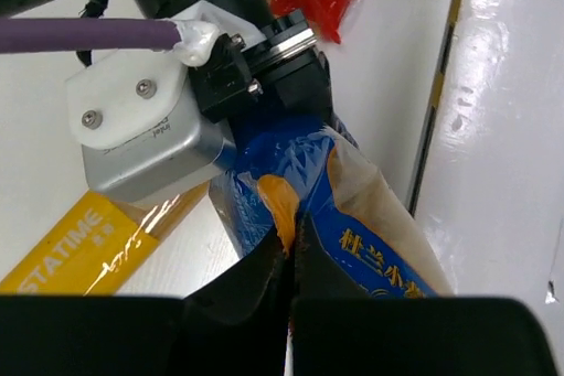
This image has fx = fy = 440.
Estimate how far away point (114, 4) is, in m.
0.447
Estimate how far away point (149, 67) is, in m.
0.130
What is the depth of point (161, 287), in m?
0.418
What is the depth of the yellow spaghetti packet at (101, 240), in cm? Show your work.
Real size ≈ 8.3 cm
Opposite edges: (70, 210), (134, 272)
Size in pixels = √((134 - 70)² + (272 - 210)²) = 89 px
Distance = focal length × real size / size in pixels = 440 × 8.3 / 89 = 41.0 cm
